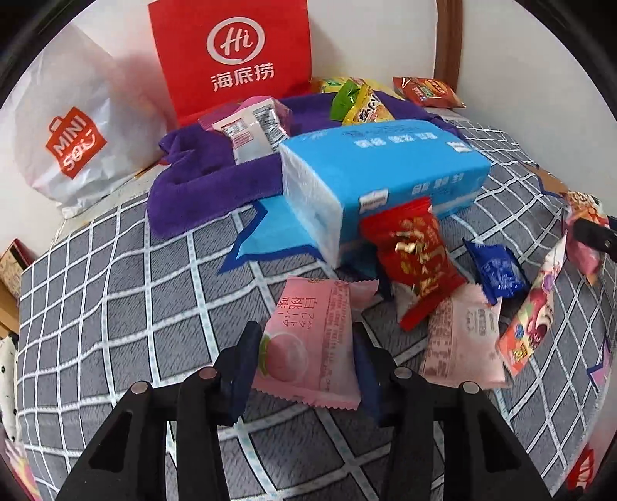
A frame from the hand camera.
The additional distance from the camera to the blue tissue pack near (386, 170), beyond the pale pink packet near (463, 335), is 21 millimetres.
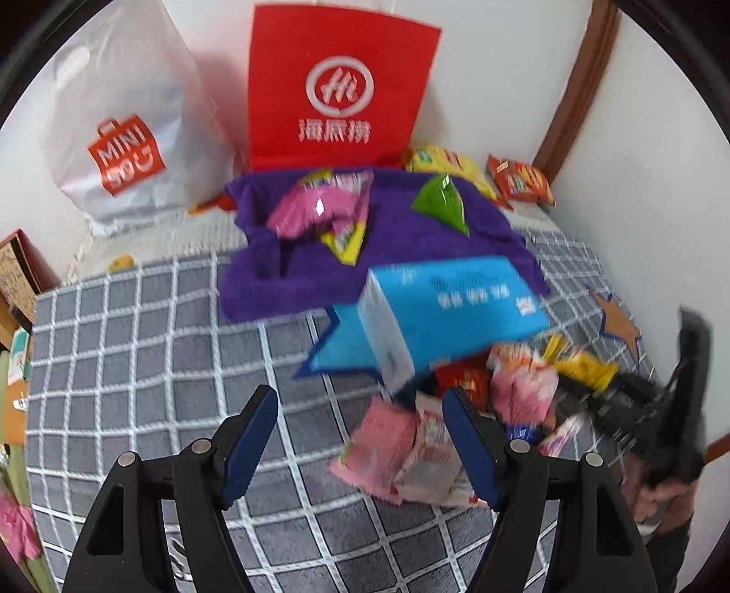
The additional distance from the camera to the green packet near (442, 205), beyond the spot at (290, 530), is 202 millimetres.
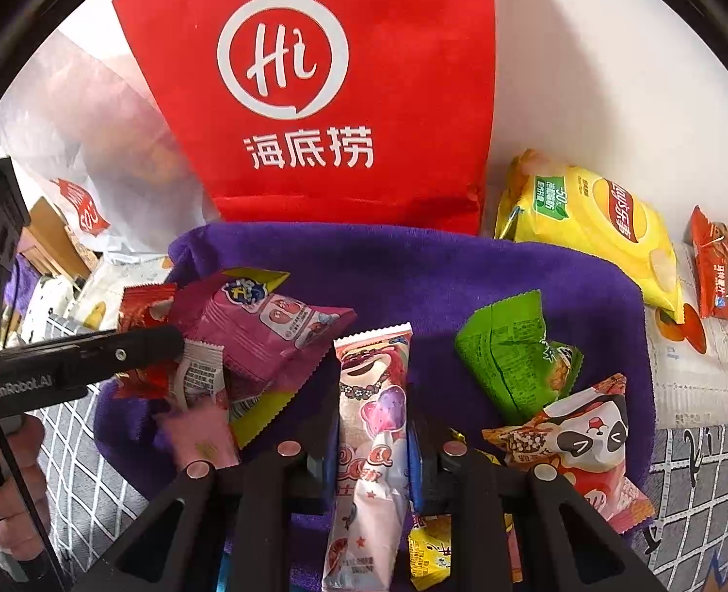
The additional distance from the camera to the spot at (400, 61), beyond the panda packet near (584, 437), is 30 millimetres.
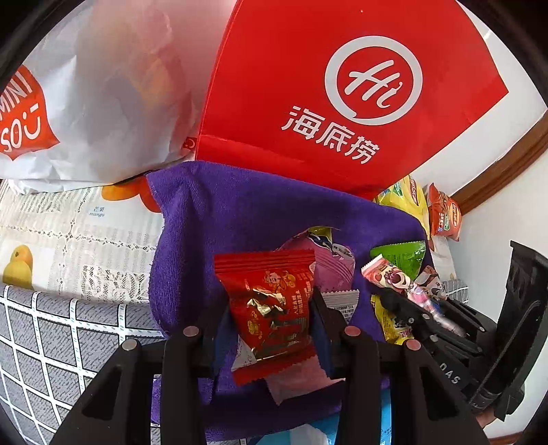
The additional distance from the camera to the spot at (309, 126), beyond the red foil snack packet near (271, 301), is 62 millimetres.
